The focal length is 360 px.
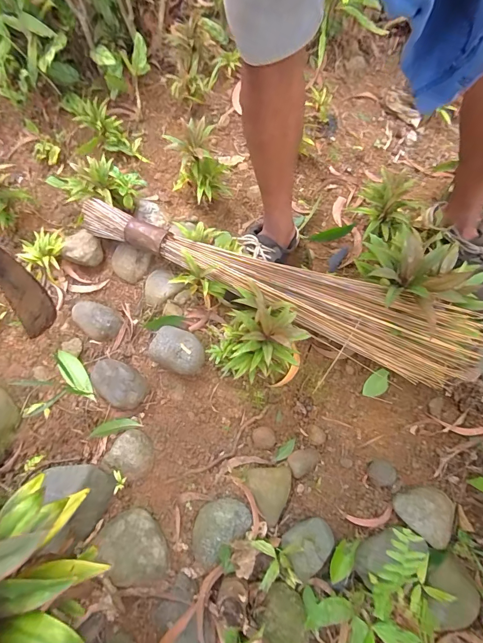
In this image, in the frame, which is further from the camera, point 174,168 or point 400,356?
point 174,168

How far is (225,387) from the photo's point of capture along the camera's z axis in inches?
26.30

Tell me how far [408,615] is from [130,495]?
43.8cm

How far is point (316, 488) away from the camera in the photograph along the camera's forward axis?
2.039 feet

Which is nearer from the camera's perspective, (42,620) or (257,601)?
(42,620)

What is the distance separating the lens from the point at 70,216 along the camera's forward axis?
867 mm

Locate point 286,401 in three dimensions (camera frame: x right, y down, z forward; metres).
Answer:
(0.085, 0.153, 0.682)

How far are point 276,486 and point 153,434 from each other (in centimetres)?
23.4

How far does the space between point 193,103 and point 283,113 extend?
0.57 m

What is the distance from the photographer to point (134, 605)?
0.51 m

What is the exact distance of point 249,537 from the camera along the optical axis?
55.8 centimetres

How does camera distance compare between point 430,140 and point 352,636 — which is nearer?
point 352,636

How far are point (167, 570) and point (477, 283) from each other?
62.8cm

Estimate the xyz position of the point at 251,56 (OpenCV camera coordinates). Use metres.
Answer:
(0.011, -0.293, 0.397)

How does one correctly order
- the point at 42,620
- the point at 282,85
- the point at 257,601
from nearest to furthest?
1. the point at 42,620
2. the point at 282,85
3. the point at 257,601

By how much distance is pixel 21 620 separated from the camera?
0.747 feet

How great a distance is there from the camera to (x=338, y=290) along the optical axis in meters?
0.59

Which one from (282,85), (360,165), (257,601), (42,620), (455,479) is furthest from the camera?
(360,165)

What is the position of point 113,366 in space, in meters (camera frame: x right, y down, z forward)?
(-0.231, 0.081, 0.650)

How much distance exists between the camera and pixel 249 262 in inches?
25.17

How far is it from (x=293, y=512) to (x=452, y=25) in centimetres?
63.5

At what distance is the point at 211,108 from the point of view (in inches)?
38.35

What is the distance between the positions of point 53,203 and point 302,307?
690 millimetres
